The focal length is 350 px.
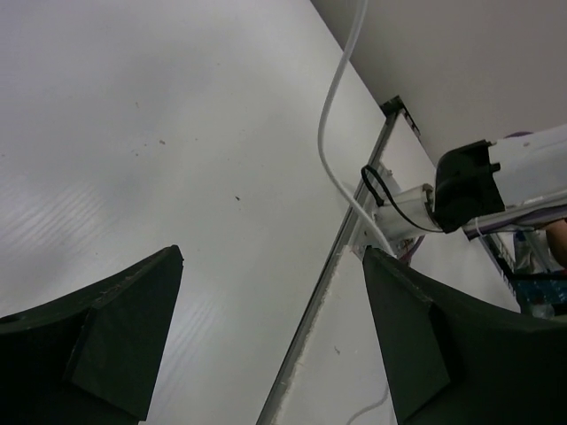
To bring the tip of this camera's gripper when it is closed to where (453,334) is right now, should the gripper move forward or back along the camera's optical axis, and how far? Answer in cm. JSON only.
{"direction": "back", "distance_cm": 7.8}

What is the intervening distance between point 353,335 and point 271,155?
0.723 ft

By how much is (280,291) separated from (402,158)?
0.418 metres

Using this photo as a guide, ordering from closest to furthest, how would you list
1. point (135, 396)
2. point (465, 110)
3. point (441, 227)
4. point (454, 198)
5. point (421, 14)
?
point (135, 396)
point (454, 198)
point (441, 227)
point (421, 14)
point (465, 110)

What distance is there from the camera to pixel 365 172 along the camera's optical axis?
463 millimetres

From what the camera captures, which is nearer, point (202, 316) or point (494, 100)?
point (202, 316)

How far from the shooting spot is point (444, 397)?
7.6 cm

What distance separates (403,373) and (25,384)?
3.63 inches

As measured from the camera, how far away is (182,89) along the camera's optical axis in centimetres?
32.7

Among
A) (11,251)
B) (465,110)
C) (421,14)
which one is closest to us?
(11,251)

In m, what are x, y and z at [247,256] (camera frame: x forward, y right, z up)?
(0.320, -0.036, -0.040)

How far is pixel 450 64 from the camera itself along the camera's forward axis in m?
0.658

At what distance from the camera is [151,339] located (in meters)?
0.118

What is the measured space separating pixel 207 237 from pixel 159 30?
0.207 meters

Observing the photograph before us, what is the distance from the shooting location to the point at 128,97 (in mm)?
284

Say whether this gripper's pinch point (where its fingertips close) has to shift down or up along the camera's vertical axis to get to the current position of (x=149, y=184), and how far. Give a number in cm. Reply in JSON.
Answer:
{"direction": "up", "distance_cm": 4.1}

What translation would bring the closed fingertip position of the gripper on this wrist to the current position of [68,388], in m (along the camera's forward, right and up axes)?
(-0.076, -0.040, -0.019)

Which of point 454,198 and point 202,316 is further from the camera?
point 454,198

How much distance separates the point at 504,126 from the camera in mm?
679

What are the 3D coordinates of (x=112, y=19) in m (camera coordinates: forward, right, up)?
(0.296, -0.150, 0.167)

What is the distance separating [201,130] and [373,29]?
515 mm

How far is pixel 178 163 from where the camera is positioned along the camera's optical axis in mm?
298

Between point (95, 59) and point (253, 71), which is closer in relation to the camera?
point (95, 59)

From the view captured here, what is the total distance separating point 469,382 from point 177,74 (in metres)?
0.339

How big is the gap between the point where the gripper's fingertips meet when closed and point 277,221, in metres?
0.214

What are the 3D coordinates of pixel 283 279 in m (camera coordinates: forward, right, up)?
(0.342, -0.004, -0.065)

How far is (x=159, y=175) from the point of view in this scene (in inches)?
11.03
